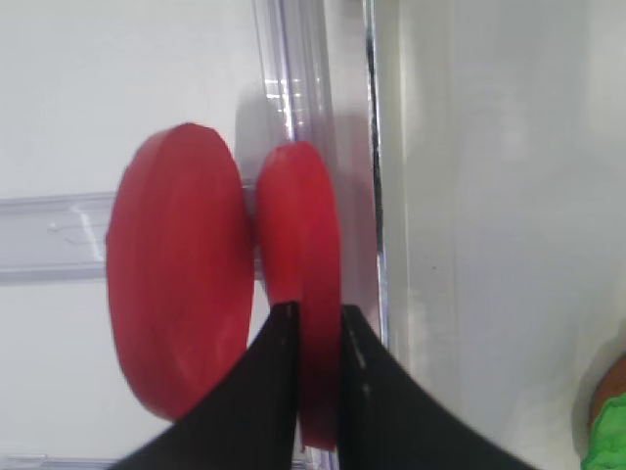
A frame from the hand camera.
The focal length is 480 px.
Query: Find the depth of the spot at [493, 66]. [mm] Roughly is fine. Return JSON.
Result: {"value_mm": 150}
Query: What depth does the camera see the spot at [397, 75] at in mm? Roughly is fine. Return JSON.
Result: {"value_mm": 154}
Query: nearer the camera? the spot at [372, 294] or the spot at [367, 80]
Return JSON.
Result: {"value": "spot at [367, 80]"}
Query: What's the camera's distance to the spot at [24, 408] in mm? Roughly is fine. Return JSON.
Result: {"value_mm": 217}
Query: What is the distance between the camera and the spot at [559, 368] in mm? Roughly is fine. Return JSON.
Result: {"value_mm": 181}
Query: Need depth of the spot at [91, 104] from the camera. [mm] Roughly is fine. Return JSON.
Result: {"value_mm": 168}
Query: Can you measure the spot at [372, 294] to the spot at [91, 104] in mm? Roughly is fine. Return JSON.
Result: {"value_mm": 121}
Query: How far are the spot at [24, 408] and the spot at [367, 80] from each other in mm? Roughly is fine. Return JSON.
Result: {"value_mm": 206}
